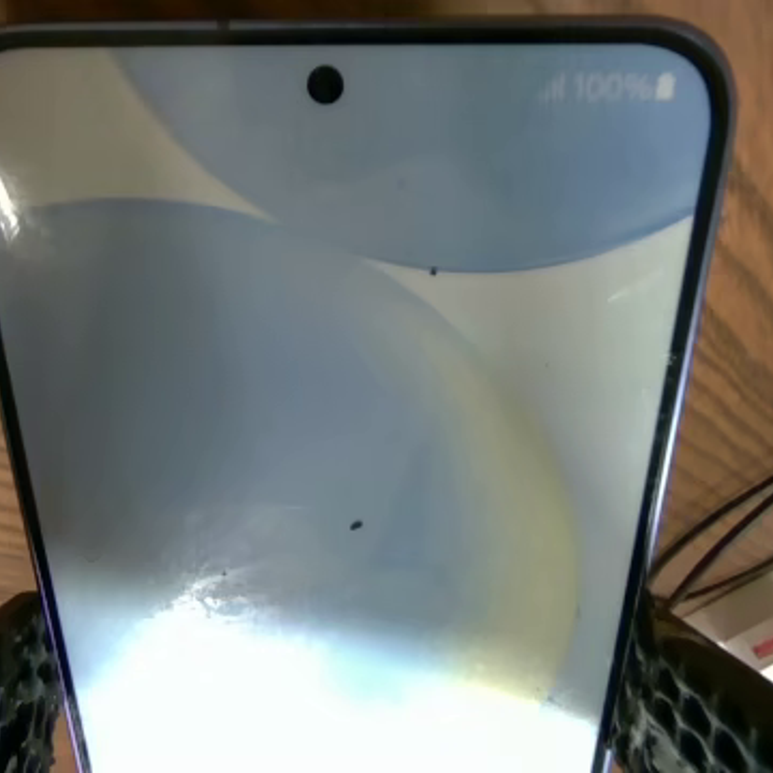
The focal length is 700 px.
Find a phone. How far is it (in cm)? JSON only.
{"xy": [338, 235], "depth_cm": 7.0}
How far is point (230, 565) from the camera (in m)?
0.085
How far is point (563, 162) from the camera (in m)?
0.066
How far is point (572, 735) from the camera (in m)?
0.093
